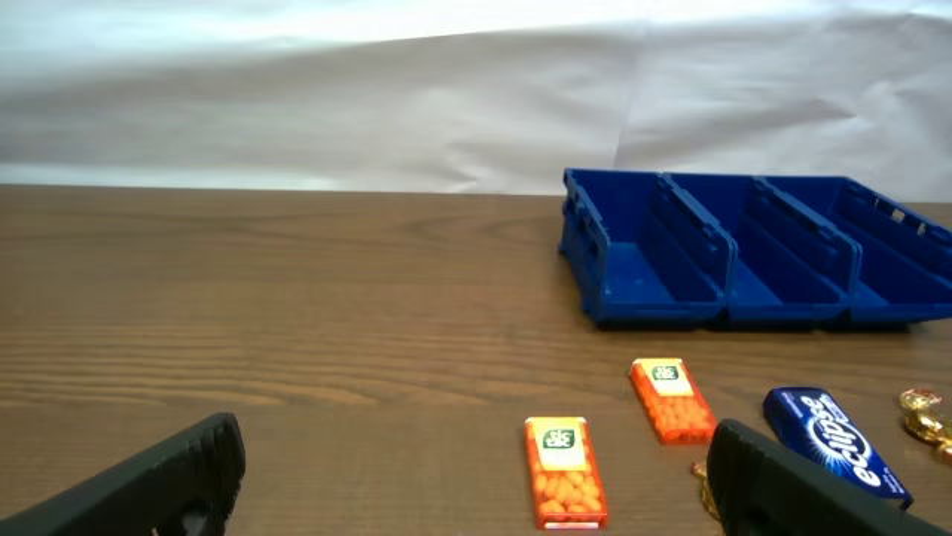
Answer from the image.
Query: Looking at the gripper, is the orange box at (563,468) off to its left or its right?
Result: right
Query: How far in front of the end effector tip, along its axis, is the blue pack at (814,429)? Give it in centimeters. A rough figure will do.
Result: 15
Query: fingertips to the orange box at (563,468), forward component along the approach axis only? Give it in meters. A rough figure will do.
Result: 0.13
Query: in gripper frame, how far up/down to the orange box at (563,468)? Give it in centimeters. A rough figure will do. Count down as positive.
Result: +15
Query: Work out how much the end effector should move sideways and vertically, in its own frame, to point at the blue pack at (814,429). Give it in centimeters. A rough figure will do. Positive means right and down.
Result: (+20, +14)
